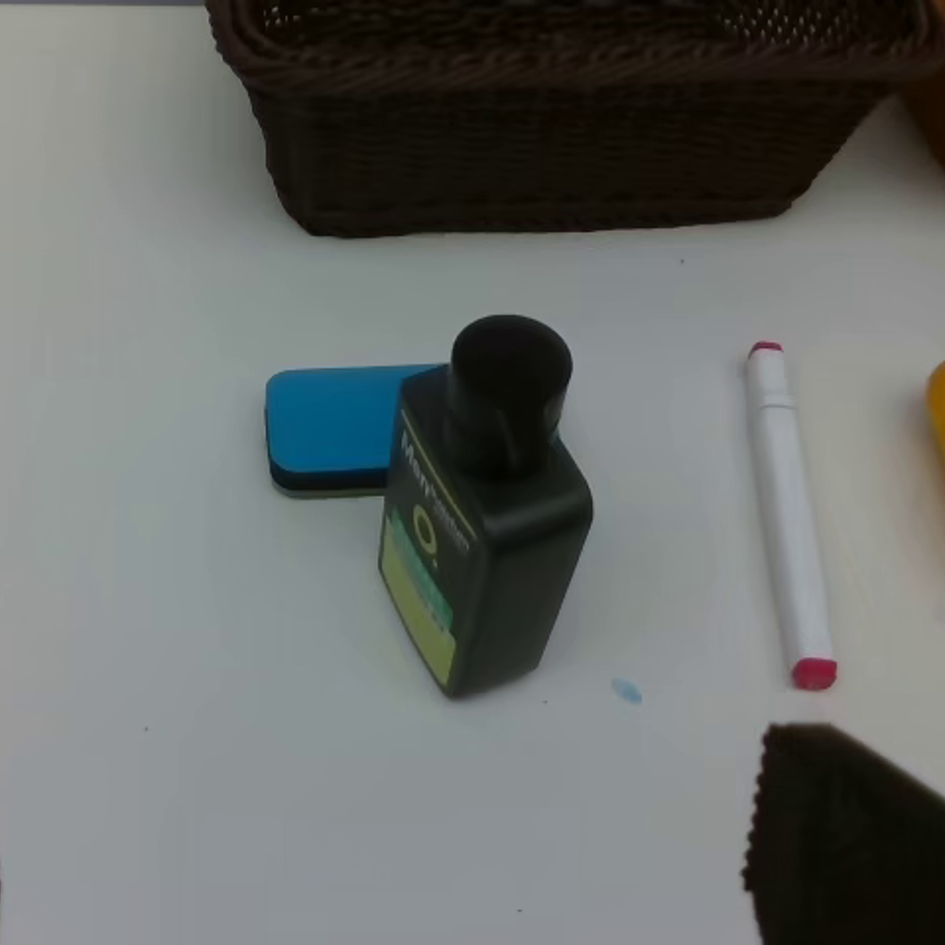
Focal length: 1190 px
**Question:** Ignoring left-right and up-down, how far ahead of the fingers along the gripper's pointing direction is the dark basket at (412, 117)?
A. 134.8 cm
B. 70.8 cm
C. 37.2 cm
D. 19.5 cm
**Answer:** C

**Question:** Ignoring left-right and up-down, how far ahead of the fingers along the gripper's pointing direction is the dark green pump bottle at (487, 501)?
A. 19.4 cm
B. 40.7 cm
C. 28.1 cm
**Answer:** A

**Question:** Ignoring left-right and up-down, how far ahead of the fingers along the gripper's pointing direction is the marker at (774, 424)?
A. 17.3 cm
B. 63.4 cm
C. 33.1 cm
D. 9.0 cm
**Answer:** C

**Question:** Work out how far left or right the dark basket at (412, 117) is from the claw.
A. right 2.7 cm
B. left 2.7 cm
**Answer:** A

